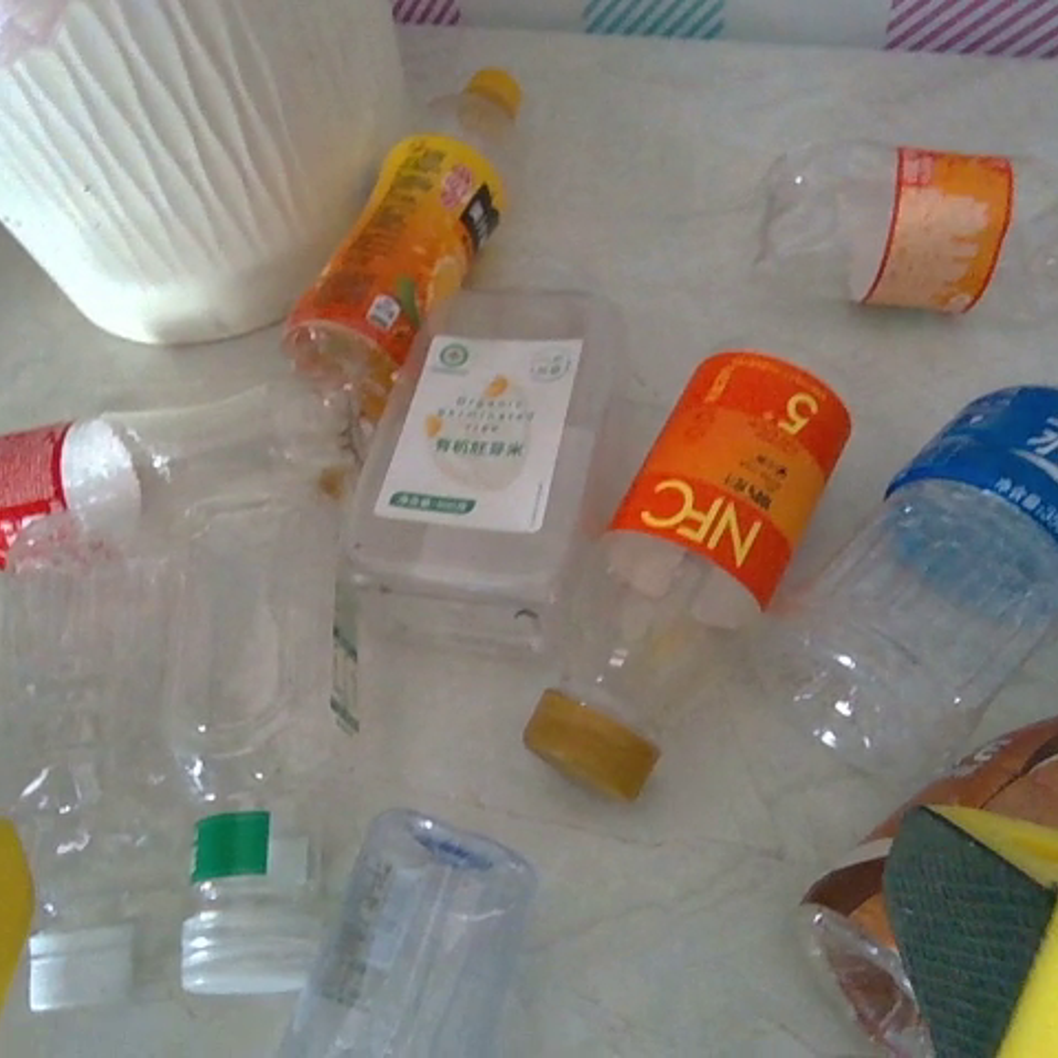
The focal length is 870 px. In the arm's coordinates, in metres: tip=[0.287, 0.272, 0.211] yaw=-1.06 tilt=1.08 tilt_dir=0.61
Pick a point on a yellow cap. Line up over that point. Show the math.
Yellow cap: at (578, 739)
Spot straight below the gripper: (592, 1028)
Gap right in the picture ≈ 0.006 m
Gap up in the picture ≈ 0.072 m
Picture right, in the arm's axes = (cos(yaw), sin(yaw)) = (cos(-1.06), sin(-1.06)) = (0.489, -0.872)
Picture up, in the arm's axes = (-sin(yaw), cos(yaw)) = (0.872, 0.489)
Move = gap right · picture right + gap up · picture up = 0.006 · (0.489, -0.872) + 0.072 · (0.872, 0.489) = (0.066, 0.030) m
New position = tip + move = (0.287, 0.272) + (0.066, 0.030) = (0.353, 0.302) m
Length of the move = √(0.066² + 0.030²) = 0.072 m
Already lined up (within 0.02 m)? 0.072 ≥ 0.02, so no
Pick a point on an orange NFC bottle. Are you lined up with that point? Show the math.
Orange NFC bottle: at (710, 519)
Spot straight below the gripper: (592, 1028)
Gap right in the picture ≈ 0.054 m
Gap up in the picture ≈ 0.130 m
Picture right, in the arm's axes = (cos(yaw), sin(yaw)) = (cos(-1.06), sin(-1.06)) = (0.489, -0.872)
Picture up, in the arm's axes = (-sin(yaw), cos(yaw)) = (0.872, 0.489)
Move = gap right · picture right + gap up · picture up = 0.054 · (0.489, -0.872) + 0.130 · (0.872, 0.489) = (0.140, 0.016) m
New position = tip + move = (0.287, 0.272) + (0.140, 0.016) = (0.427, 0.288) m
Length of the move = √(0.140² + 0.016²) = 0.141 m
Lined up (within 0.02 m)? 0.141 ≥ 0.02, so no
